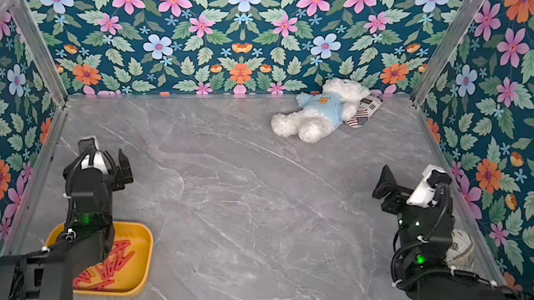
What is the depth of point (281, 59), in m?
1.159
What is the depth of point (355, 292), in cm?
84.4
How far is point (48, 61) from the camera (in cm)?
113.6
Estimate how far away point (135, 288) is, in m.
0.788
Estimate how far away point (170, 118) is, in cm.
116.8
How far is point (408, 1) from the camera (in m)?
1.003
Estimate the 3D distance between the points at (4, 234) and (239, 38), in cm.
83.2
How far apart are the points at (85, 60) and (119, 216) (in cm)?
50.0
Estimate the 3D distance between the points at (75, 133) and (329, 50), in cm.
81.0
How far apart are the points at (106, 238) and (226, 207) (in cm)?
36.6
